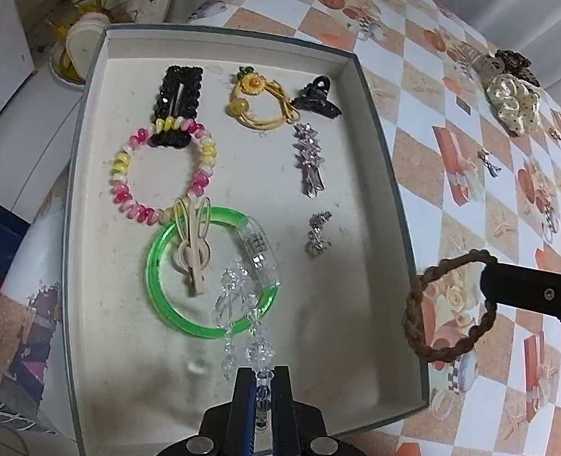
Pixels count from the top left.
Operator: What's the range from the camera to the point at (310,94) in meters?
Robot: It's about 0.270 m away.
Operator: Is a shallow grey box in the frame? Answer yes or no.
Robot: yes
